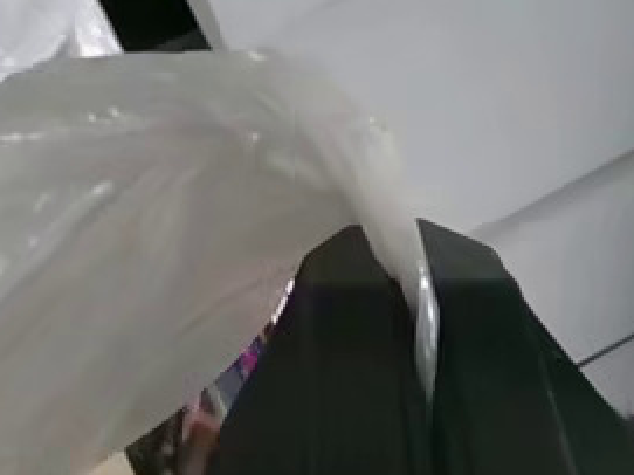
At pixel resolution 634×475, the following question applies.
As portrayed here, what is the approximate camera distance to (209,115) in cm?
10.3

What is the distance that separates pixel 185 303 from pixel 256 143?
24mm

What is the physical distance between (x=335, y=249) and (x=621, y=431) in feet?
0.089

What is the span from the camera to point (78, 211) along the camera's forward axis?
11.3 centimetres

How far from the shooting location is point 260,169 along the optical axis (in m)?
0.101

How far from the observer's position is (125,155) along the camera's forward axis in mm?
110

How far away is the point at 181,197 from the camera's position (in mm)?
108

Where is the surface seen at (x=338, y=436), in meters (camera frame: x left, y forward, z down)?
(-0.001, 0.065, 0.014)

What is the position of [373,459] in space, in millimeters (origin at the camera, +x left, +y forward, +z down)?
(-4, 64, 15)

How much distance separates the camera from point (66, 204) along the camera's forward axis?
11.4 centimetres

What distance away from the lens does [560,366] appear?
0.070 meters

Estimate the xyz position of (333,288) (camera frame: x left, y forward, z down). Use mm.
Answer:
(-1, 76, 4)

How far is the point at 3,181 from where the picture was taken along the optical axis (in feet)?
0.381

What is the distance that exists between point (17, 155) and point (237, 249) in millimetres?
32

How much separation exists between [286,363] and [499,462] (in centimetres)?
1.7

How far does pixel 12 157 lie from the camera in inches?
4.55
